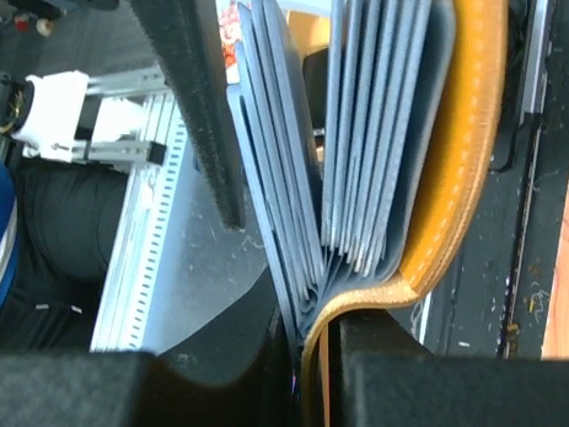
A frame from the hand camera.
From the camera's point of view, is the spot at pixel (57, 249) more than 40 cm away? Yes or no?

Yes

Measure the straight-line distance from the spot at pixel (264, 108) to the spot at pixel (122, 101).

84.3 cm

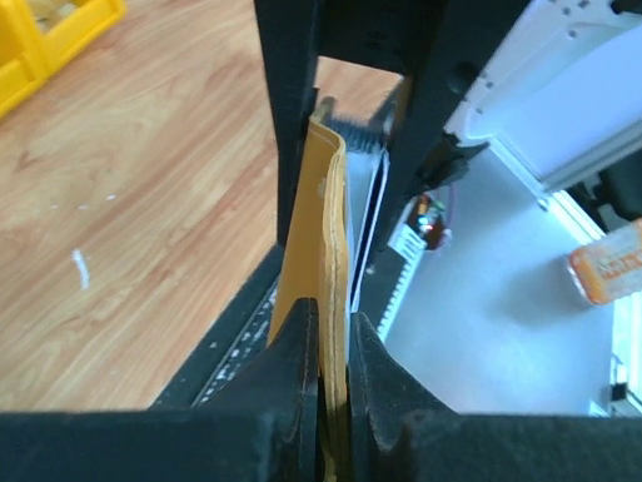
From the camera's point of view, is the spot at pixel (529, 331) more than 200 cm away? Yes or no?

No

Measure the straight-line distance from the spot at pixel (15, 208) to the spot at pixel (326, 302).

39.3 cm

